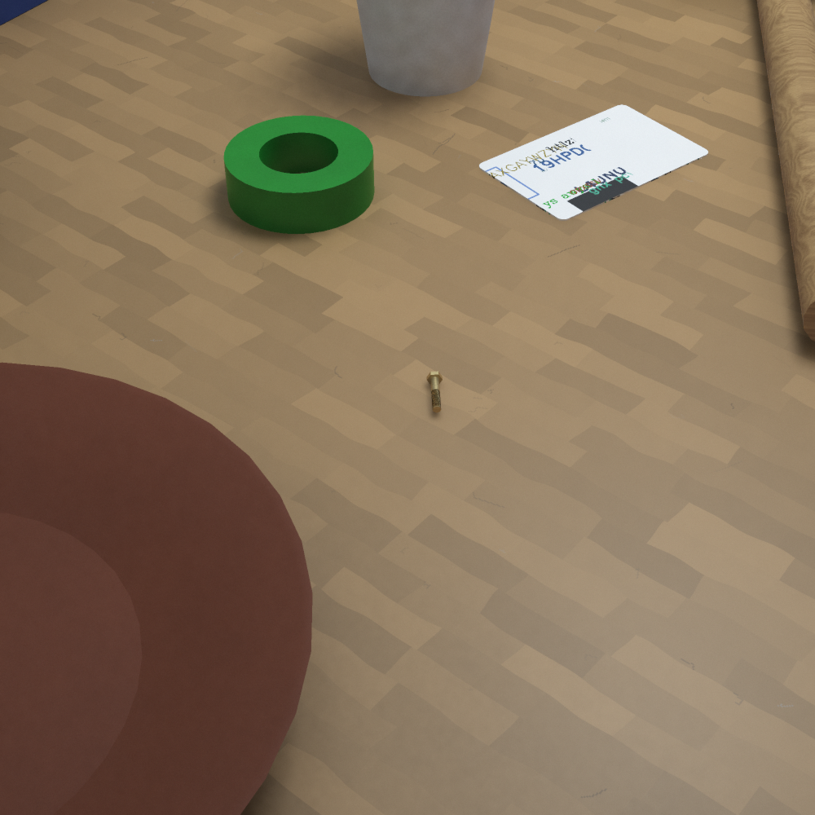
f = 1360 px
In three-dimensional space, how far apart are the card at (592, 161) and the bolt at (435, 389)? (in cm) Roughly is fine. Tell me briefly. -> It's about 17 cm.
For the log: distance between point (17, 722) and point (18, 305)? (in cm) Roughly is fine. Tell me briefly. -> Around 19 cm.
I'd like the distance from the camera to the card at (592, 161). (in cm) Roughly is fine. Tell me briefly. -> That's 58 cm.
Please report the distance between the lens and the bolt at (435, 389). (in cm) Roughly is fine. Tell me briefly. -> I'd estimate 46 cm.
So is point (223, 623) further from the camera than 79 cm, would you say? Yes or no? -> no
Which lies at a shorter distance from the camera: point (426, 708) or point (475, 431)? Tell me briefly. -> I'd say point (426, 708).
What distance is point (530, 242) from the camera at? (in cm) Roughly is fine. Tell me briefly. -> Estimated at 53 cm.
